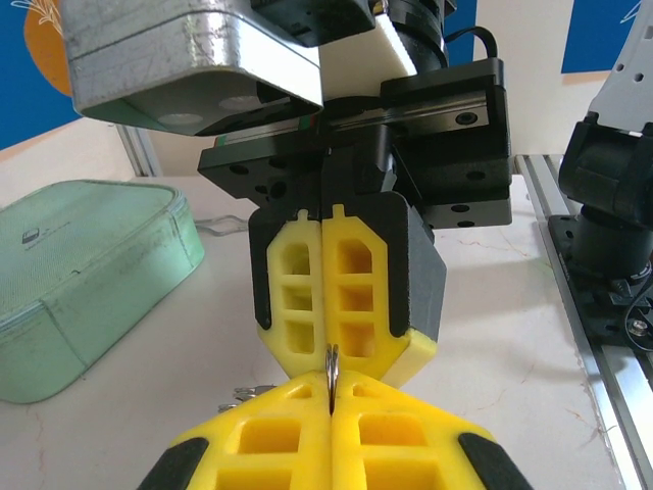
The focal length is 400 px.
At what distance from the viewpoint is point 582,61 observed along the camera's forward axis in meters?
0.564

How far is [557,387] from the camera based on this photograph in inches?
11.71

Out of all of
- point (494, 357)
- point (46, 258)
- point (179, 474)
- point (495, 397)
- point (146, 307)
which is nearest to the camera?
point (179, 474)

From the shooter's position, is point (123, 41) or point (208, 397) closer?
point (123, 41)

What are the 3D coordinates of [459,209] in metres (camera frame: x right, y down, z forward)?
(0.049, -0.013, 0.148)

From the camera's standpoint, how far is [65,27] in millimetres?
75

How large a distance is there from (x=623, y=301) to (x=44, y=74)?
845mm

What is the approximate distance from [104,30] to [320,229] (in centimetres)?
7.0

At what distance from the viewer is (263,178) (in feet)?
0.463

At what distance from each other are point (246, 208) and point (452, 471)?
57.5 cm

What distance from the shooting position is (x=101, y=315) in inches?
14.60

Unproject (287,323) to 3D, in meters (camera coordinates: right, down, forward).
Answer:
(-0.012, 0.024, 0.123)

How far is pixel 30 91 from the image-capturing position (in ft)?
2.053

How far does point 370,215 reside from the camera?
0.363ft

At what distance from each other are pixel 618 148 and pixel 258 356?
340 mm

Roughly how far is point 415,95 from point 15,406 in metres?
0.415

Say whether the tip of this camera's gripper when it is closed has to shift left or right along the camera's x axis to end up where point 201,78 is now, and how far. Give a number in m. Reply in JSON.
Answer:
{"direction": "left", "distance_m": 0.023}

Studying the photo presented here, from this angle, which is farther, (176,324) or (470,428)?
(176,324)

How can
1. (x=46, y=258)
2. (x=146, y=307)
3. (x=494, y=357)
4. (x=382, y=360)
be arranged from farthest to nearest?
(x=146, y=307), (x=46, y=258), (x=494, y=357), (x=382, y=360)

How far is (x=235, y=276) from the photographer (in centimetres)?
46.7

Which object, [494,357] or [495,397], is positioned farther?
[494,357]

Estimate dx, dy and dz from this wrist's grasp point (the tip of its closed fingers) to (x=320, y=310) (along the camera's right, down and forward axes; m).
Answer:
(-0.003, -0.016, 0.023)

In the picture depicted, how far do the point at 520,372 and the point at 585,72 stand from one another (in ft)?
1.585

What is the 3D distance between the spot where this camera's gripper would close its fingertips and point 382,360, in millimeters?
20

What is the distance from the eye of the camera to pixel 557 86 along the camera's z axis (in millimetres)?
588

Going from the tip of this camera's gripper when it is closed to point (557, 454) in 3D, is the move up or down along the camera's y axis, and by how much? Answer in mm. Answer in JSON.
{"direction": "down", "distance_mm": 101}

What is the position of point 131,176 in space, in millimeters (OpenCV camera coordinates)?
(-409, -143, 832)
